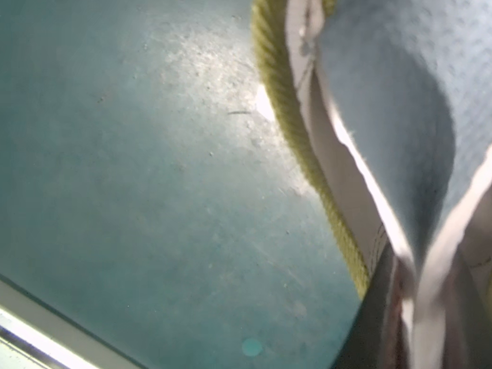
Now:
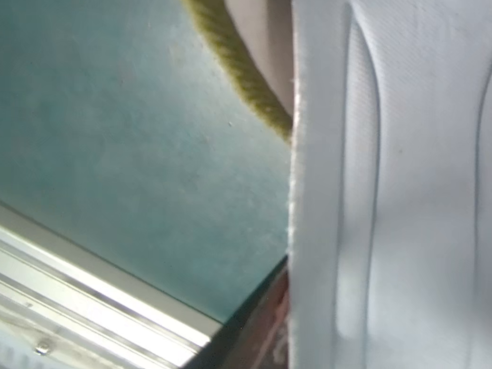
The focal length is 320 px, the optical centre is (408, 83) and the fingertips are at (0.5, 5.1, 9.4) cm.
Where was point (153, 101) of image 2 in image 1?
[131, 123]
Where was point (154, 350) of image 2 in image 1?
out of view
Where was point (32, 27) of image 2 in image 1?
[13, 33]
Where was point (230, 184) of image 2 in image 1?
[198, 215]
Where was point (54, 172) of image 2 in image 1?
out of view
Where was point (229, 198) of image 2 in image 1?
[194, 230]
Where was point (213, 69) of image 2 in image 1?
[204, 98]
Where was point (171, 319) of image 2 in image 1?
[92, 367]
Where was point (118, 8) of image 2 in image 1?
[114, 27]
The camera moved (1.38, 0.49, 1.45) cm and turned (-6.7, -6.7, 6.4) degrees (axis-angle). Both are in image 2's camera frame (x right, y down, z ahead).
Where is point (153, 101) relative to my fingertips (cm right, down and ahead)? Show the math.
In image 1: (131, 123)
Lens distortion: small
Corrected for the turn = (131, 123) rotated by (6.7, 6.7, -6.4) degrees = (197, 109)
Parallax in x = 197 - 153 = 44 px
Pixels from centre = 197 - 408 = -211 px
Depth = (focal length * move right - pixels from centre * move ahead) / parallax = (320 * 1.38 - (-211) * 1.45) / 44 = (441.6 - (-305.95)) / 44 = 747.55 / 44 = 17.0 cm
Right of the camera = (x - centre x) * depth / focal length = (153 - 408) * 17.0 / 320 = -13.5 cm
Down from the camera = (y - centre y) * depth / focal length = (101 - 83) * 17.0 / 320 = 1.0 cm
From the fingertips = (right, down, depth) - fingertips = (-13.5, 1.0, 17.0) - (0.5, 5.1, 9.4) = (-14.0, -4.1, 7.6) cm
Is that point where the fingertips would close? no
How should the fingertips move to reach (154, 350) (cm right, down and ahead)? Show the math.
In image 1: out of view, so can't triangulate
Estimated depth ≈ 22.6 cm
Right of the camera ≈ -18.1 cm
Down from the camera ≈ 17.6 cm
From the fingertips = (right, down, depth) - fingertips = (-18.1, 17.6, 22.6) - (0.5, 5.1, 9.4) = (-18.6, 12.5, 13.2) cm
Is that point where the fingertips would close? no
